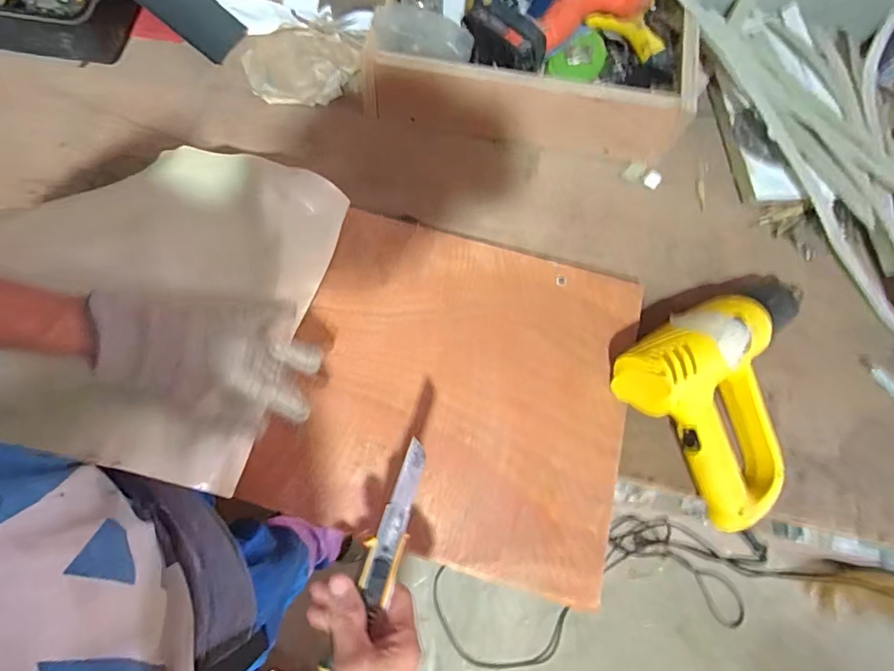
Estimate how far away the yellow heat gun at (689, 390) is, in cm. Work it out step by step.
Endpoints: (726, 293), (726, 533)
Actual size ≈ 24.6 cm
Apparent size = 533 - 293 = 240 px
Focal length ≈ 470 px
Depth = focal length · actual size / apparent size = 470 · 24.6 / 240 = 48.2 cm
